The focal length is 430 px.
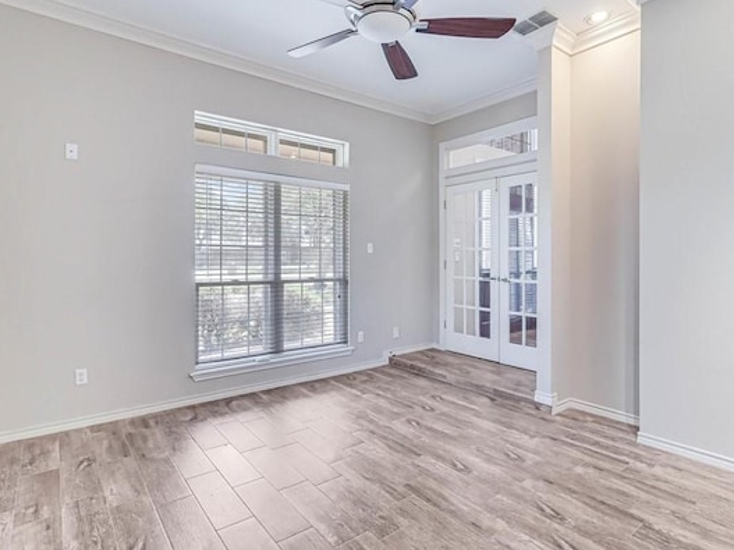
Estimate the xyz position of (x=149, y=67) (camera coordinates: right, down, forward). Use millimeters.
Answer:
(-1758, -1685, 3497)

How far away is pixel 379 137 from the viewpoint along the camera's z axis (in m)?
4.95

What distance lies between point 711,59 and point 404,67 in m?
1.87

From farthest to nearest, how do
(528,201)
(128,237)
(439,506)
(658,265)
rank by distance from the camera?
1. (528,201)
2. (128,237)
3. (658,265)
4. (439,506)

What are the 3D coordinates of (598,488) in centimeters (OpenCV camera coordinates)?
(128, 118, 234)

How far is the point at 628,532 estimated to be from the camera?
1958mm

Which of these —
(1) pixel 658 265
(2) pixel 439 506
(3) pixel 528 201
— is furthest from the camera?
(3) pixel 528 201

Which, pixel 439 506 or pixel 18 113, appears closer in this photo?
pixel 439 506

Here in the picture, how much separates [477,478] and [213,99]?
3644 millimetres

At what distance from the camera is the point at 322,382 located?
14.5 feet

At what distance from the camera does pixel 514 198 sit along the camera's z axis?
4.56m

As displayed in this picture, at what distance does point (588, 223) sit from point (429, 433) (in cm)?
212

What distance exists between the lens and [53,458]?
276 cm

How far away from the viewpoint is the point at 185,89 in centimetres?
367

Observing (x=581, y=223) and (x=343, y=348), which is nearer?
(x=581, y=223)

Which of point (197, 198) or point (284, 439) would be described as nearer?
point (284, 439)

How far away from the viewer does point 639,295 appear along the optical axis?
293cm

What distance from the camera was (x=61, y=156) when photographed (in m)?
3.15

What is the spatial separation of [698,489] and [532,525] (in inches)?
42.1

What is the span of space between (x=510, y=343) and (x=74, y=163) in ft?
14.0

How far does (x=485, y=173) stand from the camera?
4.83 metres

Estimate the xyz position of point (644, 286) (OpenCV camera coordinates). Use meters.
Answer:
(1.91, 0.08, 2.89)

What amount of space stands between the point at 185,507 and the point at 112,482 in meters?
0.58
